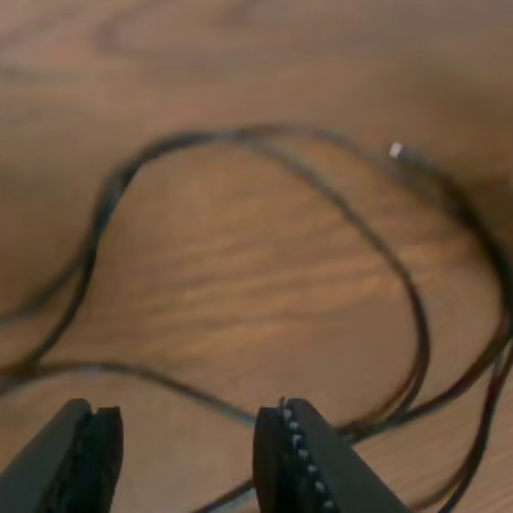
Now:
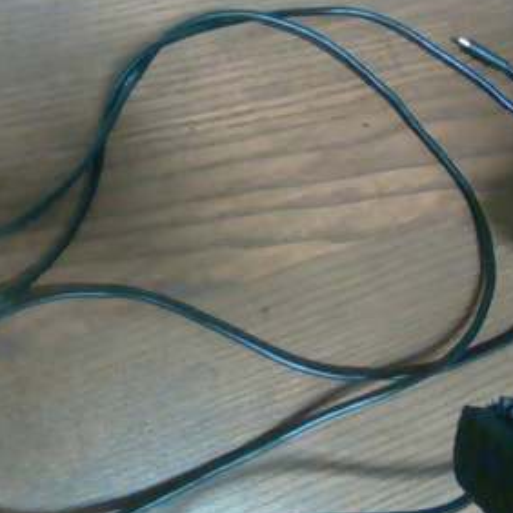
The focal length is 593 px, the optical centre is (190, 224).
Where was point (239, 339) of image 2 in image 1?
[212, 406]
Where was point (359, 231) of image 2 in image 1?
[313, 311]
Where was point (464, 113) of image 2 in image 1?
[399, 210]
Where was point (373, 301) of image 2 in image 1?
[327, 370]
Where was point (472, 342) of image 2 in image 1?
[412, 404]
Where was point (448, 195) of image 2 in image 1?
[388, 278]
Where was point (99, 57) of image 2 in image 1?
[91, 173]
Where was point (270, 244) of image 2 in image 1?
[237, 324]
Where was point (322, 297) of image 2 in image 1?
[283, 368]
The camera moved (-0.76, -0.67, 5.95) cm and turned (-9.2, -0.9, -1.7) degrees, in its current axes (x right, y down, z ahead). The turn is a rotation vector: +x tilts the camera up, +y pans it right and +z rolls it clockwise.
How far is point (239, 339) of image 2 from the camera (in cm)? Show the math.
In image 1: (212, 406)
Lens distortion: small
Corrected for the turn = (212, 406) rotated by (9.2, 0.9, 1.7) degrees = (217, 307)
Shift in y = 307 − 339 = -32 px
Pixels from centre = 307 − 224 = 83 px
Depth = (focal length × move down − pixels from centre × move ahead) ÷ shift = (593 × (-0.67) − 83 × 5.95) ÷ (-32) = (-397.31 − 493.85) ÷ (-32) = -891.16 ÷ (-32) = 27.8 cm
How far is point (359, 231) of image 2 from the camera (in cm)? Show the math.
In image 1: (313, 311)
Lens distortion: small
Corrected for the turn = (313, 311) rotated by (9.2, 0.9, 1.7) degrees = (320, 219)
Shift in x = 320 − 359 = -39 px
Pixels from centre = 320 − 190 = 130 px
Depth = (focal length × move right − pixels from centre × move ahead) ÷ shift = (593 × (-0.76) − 130 × 5.95) ÷ (-39) = (-450.68 − 773.5) ÷ (-39) = -1224.18 ÷ (-39) = 31.4 cm
